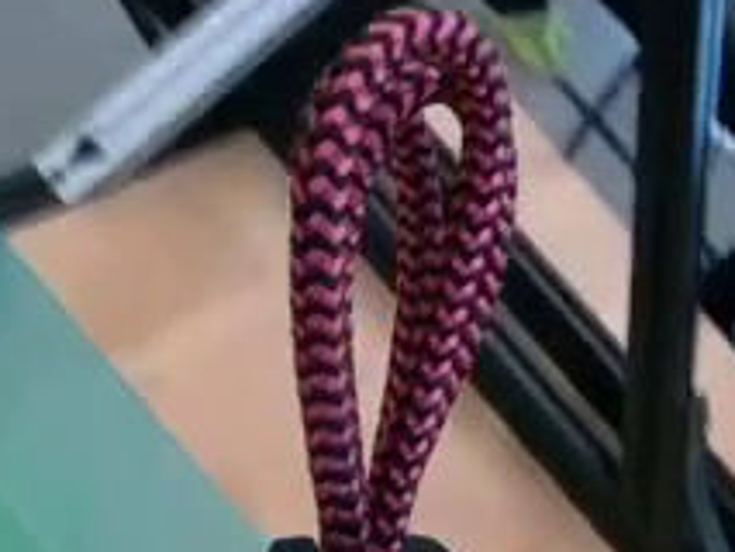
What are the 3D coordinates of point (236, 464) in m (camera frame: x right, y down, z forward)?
(-0.044, 0.062, 0.362)

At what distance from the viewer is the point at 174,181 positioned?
42.5 cm

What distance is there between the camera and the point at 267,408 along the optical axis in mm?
384

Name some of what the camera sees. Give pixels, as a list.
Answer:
- maroon cable (398, 250)

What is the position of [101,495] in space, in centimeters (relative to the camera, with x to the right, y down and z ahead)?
(-7.9, 6.5, 32.1)

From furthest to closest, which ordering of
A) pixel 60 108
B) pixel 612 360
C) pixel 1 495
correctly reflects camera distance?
pixel 612 360, pixel 60 108, pixel 1 495

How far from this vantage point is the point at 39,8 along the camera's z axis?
1.440ft

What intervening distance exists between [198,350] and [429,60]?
11.94 inches

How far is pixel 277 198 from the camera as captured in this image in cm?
45.3

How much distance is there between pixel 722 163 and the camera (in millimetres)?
714

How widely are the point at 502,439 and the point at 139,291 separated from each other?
15.7 cm

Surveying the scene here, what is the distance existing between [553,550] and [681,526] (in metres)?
0.050

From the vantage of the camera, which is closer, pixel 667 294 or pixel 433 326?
pixel 433 326

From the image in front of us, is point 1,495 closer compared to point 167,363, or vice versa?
point 1,495

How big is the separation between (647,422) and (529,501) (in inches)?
2.10

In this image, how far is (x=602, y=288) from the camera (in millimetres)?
539

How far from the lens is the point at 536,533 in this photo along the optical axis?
0.424m

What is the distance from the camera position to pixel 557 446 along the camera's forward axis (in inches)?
17.49
